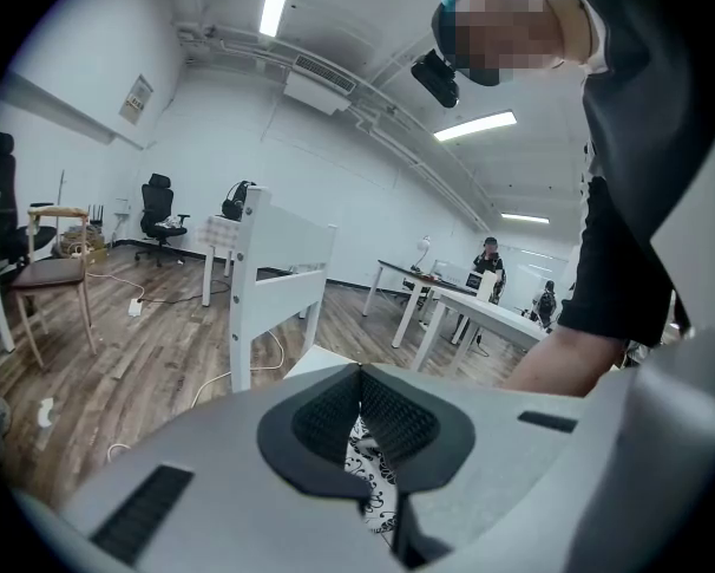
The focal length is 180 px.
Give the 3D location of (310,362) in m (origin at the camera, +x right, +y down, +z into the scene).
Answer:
(-0.150, 0.245, 0.543)

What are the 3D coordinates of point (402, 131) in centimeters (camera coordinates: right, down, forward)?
(91.9, -314.3, 283.6)

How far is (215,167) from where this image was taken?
1.93 meters

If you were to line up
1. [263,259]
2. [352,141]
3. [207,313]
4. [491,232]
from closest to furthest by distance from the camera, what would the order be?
[263,259] < [207,313] < [352,141] < [491,232]

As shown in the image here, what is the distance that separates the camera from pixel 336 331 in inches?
68.12

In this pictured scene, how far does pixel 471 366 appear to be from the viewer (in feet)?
5.74

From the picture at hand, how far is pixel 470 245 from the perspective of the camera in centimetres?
560.9

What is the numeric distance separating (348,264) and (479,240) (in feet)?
16.48

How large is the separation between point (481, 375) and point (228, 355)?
7.648 ft

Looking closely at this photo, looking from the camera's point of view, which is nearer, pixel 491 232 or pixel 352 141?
pixel 352 141

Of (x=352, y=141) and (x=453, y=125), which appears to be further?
(x=352, y=141)

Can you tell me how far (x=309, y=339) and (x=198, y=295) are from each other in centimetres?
156.0

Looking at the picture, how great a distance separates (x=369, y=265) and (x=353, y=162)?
2.11m

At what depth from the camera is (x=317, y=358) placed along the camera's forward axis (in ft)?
1.89

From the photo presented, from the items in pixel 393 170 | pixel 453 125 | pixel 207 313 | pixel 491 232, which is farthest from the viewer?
pixel 491 232

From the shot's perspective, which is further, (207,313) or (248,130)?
(248,130)

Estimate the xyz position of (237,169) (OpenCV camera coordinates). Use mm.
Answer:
(-1847, -1775, 2113)

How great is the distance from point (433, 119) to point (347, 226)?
2735 millimetres

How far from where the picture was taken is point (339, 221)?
320.4 cm

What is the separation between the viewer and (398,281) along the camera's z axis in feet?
14.55

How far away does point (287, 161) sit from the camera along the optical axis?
7.937 feet

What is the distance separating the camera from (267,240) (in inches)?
10.07

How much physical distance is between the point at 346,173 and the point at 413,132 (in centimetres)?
171.5
